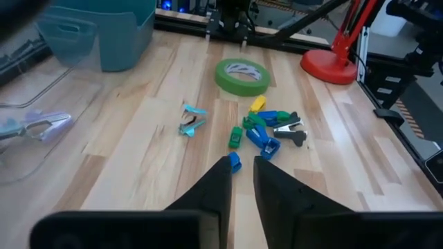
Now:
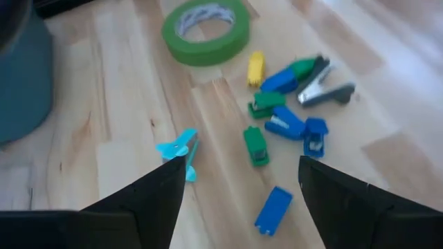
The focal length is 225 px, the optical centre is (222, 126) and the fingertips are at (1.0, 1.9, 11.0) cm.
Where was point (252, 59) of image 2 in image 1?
[258, 99]
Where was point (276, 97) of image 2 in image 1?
[261, 121]
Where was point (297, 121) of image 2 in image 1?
[266, 136]
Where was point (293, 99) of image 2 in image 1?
[270, 128]
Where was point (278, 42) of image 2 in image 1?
[278, 102]
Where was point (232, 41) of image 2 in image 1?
[253, 87]
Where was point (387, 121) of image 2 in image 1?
[317, 164]
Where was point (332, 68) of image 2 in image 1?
[300, 124]
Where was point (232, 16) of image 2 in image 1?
[259, 77]
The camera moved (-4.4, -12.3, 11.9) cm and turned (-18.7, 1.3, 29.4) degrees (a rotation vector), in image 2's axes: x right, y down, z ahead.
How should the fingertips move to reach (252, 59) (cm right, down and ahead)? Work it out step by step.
Same point in image 1: (258, 99)
Lens distortion: small
Without the rotation = (258, 99) rotated by (18.7, -1.3, -29.4) degrees = (217, 7)
Disparity in y = 7 − 59 = -52 px
Pixels from centre = 7 − 126 = -119 px
Depth = (focal length × move down − pixels from centre × move ahead) / disparity = (225 × (-12.3) − (-119) × 11.9) / (-52) = (-2767.5 − (-1416.1)) / (-52) = -1351.4 / (-52) = 26.0 cm
Right of the camera = (x − centre x) × depth / focal length = (252 − 222) × 26.0 / 225 = 3.5 cm
Down from the camera = (y − centre y) × depth / focal length = (59 − 126) × 26.0 / 225 = -7.7 cm
Offset = (right, down, depth) − fingertips = (3.5, -7.7, 26.0) − (1.0, 1.9, 11.0) = (2.5, -9.6, 15.0) cm
Between the fingers? no
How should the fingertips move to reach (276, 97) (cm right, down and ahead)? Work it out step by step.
Same point in image 1: (261, 121)
Lens distortion: small
Without the rotation = (261, 121) rotated by (18.7, -1.3, -29.4) degrees = (231, 28)
Disparity in y = 28 − 97 = -69 px
Pixels from centre = 28 − 126 = -98 px
Depth = (focal length × move down − pixels from centre × move ahead) / disparity = (225 × (-12.3) − (-98) × 11.9) / (-69) = (-2767.5 − (-1166.2)) / (-69) = -1601.3 / (-69) = 23.2 cm
Right of the camera = (x − centre x) × depth / focal length = (276 − 222) × 23.2 / 225 = 5.6 cm
Down from the camera = (y − centre y) × depth / focal length = (97 − 126) × 23.2 / 225 = -3.0 cm
Offset = (right, down, depth) − fingertips = (5.6, -3.0, 23.2) − (1.0, 1.9, 11.0) = (4.6, -4.9, 12.2) cm
Between the fingers? no
